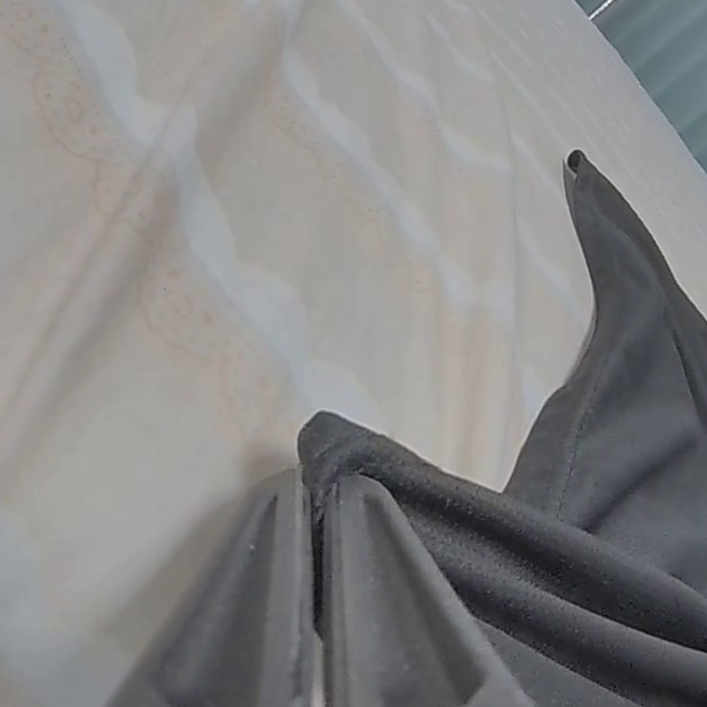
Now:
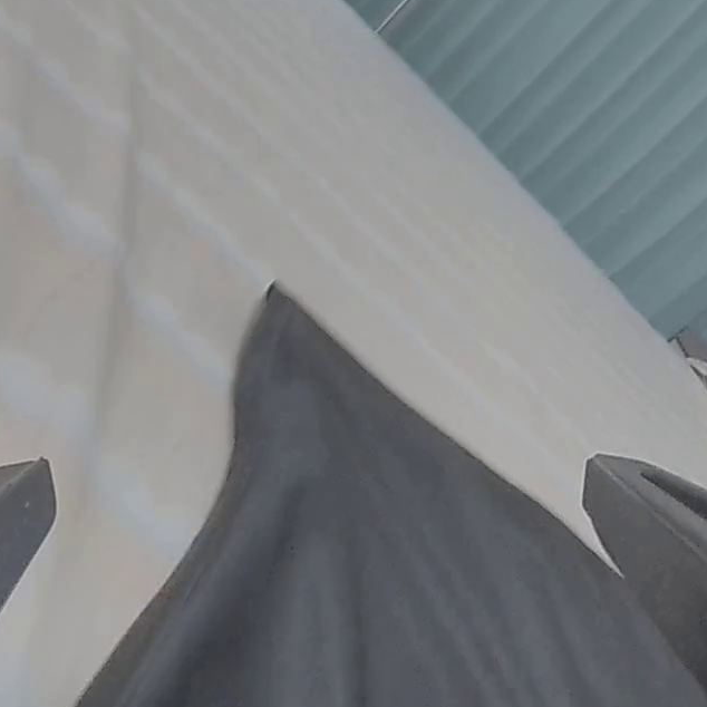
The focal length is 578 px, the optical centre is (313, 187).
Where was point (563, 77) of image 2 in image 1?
out of view
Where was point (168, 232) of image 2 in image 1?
[515, 101]
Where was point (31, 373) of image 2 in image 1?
[472, 147]
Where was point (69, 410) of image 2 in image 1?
[496, 179]
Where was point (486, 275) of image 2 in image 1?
[700, 237]
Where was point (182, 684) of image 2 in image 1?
[593, 372]
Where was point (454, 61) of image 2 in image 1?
[658, 62]
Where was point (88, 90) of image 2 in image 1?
out of view
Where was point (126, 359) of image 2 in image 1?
[515, 166]
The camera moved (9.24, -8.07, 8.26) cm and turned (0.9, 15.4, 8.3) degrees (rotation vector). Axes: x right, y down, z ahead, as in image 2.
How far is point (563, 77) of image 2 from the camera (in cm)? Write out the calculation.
Match in image 1: out of view, so can't triangulate
Estimated depth ≈ 147.3 cm
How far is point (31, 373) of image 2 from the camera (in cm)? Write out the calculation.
Match in image 1: (472, 147)
Lens distortion: too large to triangulate
Estimated depth ≈ 17.7 cm
